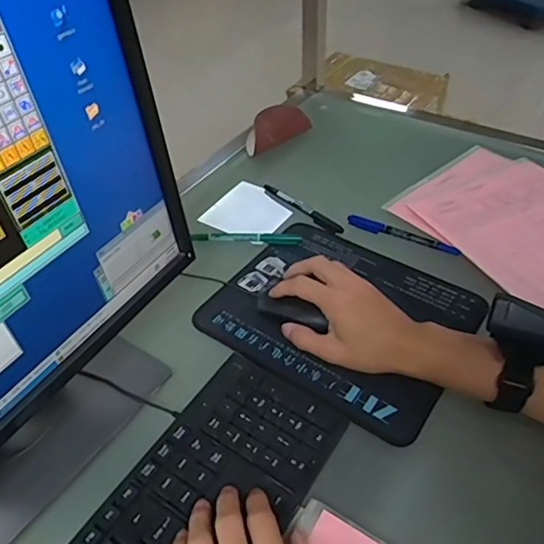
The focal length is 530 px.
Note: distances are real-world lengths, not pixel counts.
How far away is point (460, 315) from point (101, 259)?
364 mm

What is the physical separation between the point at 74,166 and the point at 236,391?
233 millimetres

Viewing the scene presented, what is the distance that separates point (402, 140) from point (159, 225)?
0.53 meters

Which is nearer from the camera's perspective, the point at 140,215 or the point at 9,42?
the point at 9,42

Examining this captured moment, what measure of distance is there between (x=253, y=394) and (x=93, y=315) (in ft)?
0.50

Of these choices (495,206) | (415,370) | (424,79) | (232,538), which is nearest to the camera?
(232,538)

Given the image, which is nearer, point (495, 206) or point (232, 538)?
point (232, 538)

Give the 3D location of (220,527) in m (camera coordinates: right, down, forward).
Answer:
(-0.034, 0.171, 0.354)

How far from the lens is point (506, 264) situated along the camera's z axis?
60.5 cm

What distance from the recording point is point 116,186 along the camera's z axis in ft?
1.36

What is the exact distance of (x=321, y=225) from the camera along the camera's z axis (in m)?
0.68

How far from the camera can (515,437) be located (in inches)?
17.94

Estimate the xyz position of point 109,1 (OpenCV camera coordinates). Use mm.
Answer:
(-111, -185, 362)

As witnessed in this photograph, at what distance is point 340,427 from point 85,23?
36.6 centimetres

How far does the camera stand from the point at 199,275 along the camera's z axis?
2.016 feet

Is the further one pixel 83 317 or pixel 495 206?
pixel 495 206

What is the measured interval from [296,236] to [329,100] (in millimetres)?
386

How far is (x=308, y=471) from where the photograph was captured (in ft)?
1.39

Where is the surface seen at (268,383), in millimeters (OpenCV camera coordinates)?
(-3, 101, 481)

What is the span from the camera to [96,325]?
437mm

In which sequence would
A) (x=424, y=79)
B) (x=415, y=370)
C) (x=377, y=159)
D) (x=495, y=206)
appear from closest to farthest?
1. (x=415, y=370)
2. (x=495, y=206)
3. (x=377, y=159)
4. (x=424, y=79)

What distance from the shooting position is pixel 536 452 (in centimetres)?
44.5

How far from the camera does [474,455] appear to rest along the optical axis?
17.60 inches
